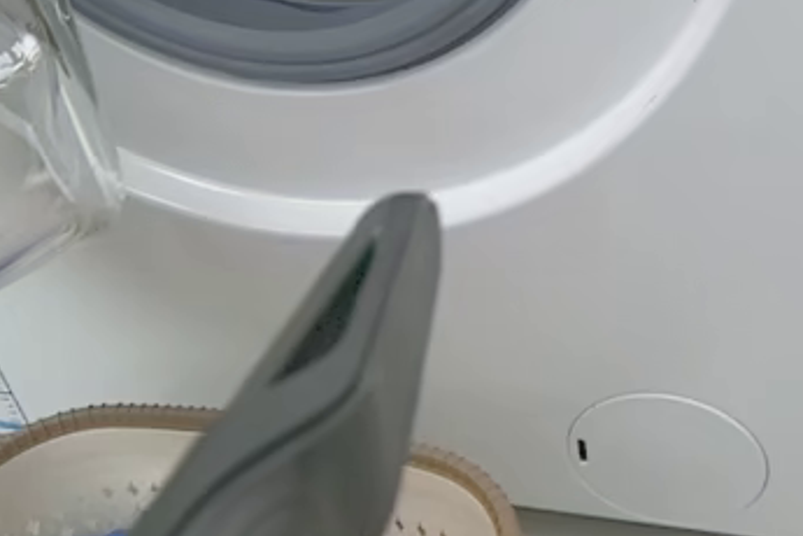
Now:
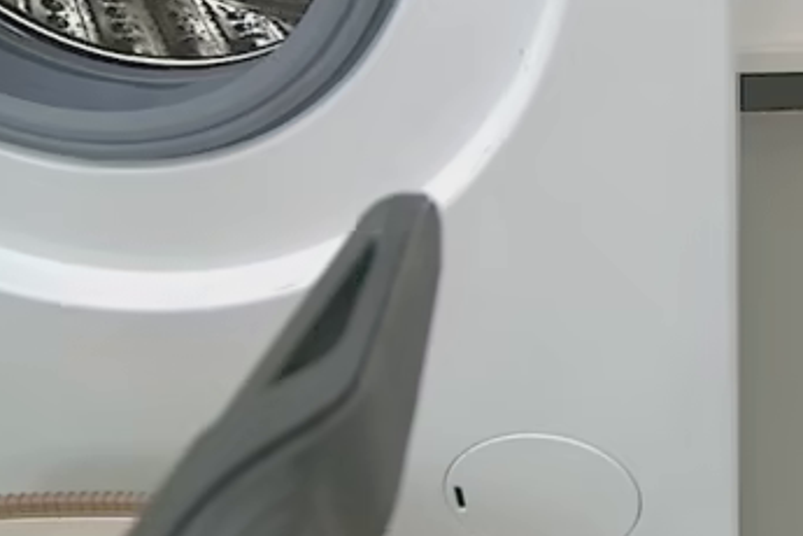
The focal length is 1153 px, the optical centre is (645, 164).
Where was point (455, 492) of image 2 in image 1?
[578, 445]
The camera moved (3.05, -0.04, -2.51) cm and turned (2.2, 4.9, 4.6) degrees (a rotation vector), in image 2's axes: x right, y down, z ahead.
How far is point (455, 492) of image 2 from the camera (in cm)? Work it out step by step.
Same point in image 1: (578, 445)
Lens distortion: small
With the camera's turn undone = (578, 445) rotated by (-2.2, -4.9, -4.6) degrees = (502, 503)
Parallax in x = 502 − 455 = 47 px
Pixels from centre = 502 − 645 = -143 px
Depth = (focal length × move right − pixels from centre × move ahead) ÷ parallax = (1153 × 3.05 − (-143) × (-2.51)) ÷ 47 = (3516.65 − 358.93) ÷ 47 = 3157.72 ÷ 47 = 67.2 cm
